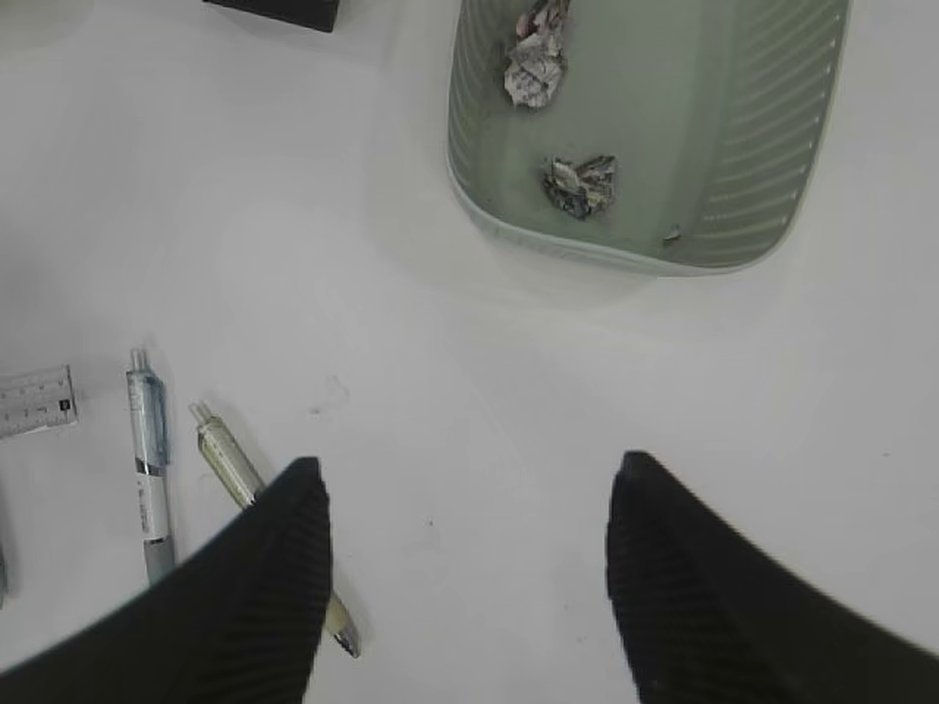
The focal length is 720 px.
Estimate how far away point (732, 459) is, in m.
0.38
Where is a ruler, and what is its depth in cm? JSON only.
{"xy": [37, 402], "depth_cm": 36.8}
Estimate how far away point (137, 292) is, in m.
0.37
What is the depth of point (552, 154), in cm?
38.2
